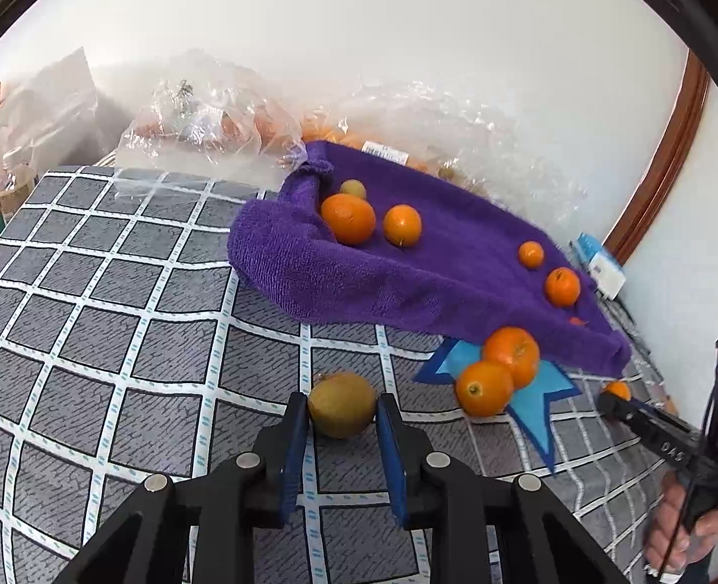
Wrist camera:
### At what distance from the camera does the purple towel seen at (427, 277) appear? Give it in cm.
16.2 centimeters or so.

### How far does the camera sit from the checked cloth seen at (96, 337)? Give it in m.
Roughly 0.104 meters.

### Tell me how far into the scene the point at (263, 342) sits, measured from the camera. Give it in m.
0.140 meters or so.

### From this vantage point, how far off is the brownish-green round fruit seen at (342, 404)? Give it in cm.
10.4 centimeters from the camera.

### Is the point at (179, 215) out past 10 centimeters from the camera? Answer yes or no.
yes

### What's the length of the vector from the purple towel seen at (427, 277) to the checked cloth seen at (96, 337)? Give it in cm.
They're about 17.1 centimeters apart.

